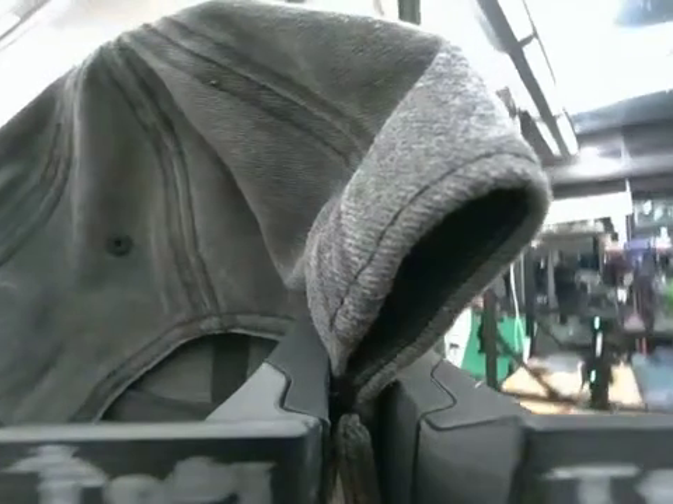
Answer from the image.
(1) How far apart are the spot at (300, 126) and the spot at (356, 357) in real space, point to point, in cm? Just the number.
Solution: 7.3
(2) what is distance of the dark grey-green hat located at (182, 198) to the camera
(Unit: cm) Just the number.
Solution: 14.5
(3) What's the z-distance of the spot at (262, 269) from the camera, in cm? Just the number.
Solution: 14.8
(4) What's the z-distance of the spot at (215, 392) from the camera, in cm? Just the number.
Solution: 14.9
